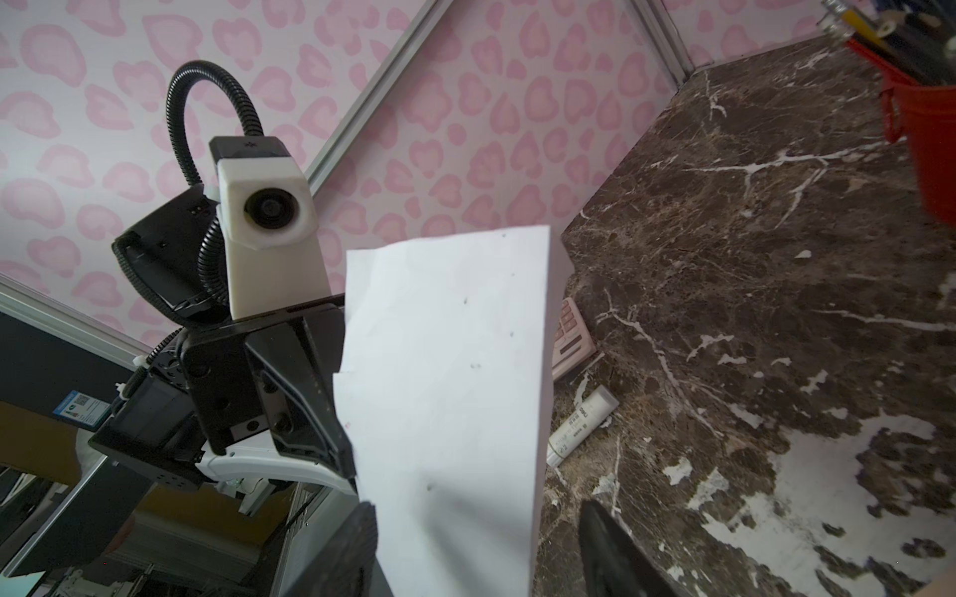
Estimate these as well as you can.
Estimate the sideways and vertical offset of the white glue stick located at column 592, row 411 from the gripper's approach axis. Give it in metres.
0.125 metres right, then 0.167 metres down.

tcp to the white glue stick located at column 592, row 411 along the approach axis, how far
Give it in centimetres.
19.9 centimetres.

